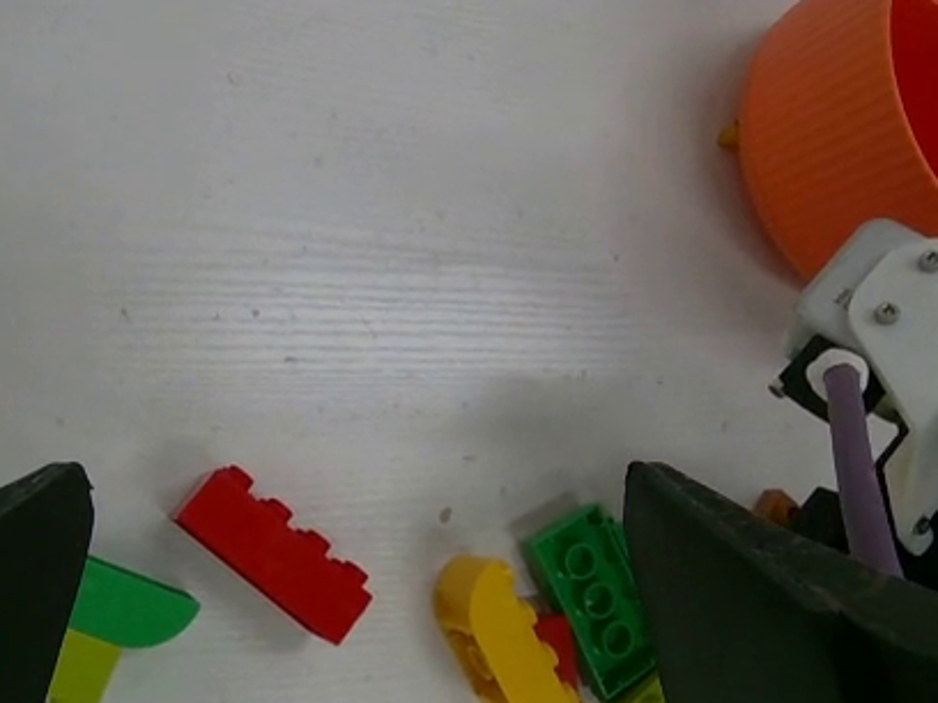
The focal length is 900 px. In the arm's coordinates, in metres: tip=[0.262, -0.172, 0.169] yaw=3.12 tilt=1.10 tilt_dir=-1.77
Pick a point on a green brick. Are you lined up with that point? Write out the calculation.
Green brick: pixel (575, 557)
Going straight down, the gripper lands at: (228, 515)
Offset right in the image ~ 0.130 m
Offset up in the image ~ -0.013 m
Image right, in the arm's axes = (cos(yaw), sin(yaw)) = (cos(3.12), sin(3.12)) = (-1.000, 0.022)
Image up, in the arm's axes = (-sin(yaw), cos(yaw)) = (-0.022, -1.000)
Move = offset right * image right + offset up * image up = 0.130 * (-1.000, 0.022) + (-0.013) * (-0.022, -1.000) = (-0.130, 0.016) m
Goal = tip + move = (0.262, -0.172) + (-0.130, 0.016) = (0.132, -0.156) m
Distance to move = sqrt((-0.130)**2 + 0.016**2) = 0.131 m
Lined up (within 0.02 m)? 0.131 >= 0.02, so no
